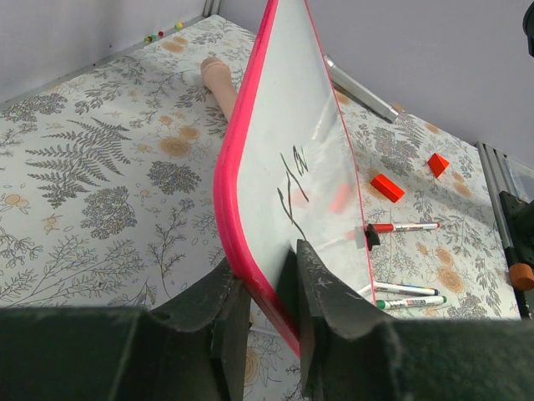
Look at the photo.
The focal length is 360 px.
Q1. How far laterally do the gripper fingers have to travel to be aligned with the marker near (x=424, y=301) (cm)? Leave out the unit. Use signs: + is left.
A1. -18.0

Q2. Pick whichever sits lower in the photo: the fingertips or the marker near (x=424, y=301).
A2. the marker near (x=424, y=301)

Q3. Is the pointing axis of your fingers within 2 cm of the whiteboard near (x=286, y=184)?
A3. yes

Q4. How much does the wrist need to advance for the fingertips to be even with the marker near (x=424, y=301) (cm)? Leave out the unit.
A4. 10.6

